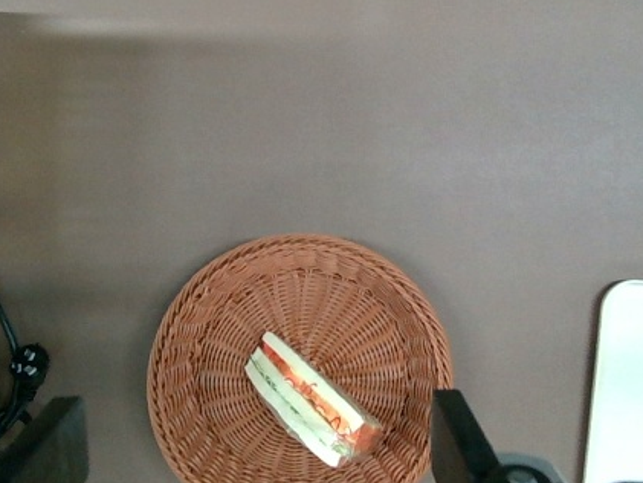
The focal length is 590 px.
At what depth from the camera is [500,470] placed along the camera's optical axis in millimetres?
116

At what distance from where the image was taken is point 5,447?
0.64 meters

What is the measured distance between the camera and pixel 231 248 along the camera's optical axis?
0.62 metres

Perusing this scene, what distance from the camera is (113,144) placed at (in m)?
0.62

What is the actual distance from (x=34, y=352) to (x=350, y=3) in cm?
48.6

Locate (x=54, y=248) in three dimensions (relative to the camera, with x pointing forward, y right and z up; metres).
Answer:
(0.628, -0.280, -0.006)

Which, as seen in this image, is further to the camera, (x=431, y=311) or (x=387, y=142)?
(x=387, y=142)

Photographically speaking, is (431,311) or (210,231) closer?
(431,311)

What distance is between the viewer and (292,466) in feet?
2.04

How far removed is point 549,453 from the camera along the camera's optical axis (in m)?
0.63

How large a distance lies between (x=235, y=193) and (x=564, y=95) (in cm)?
35.9

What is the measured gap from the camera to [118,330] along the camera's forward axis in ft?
2.08

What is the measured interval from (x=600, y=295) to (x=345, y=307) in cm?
26.9

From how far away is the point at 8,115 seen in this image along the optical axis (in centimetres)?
61.9

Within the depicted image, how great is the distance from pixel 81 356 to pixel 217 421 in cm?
15.9

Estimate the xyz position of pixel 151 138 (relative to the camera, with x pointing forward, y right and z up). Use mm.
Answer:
(618, -177, 108)

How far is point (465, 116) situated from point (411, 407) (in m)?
0.30

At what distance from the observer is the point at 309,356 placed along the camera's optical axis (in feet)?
2.02

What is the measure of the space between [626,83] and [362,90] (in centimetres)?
27.9

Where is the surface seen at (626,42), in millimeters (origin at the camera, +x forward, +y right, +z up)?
(600, 322, 210)

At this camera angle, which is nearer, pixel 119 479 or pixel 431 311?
pixel 431 311
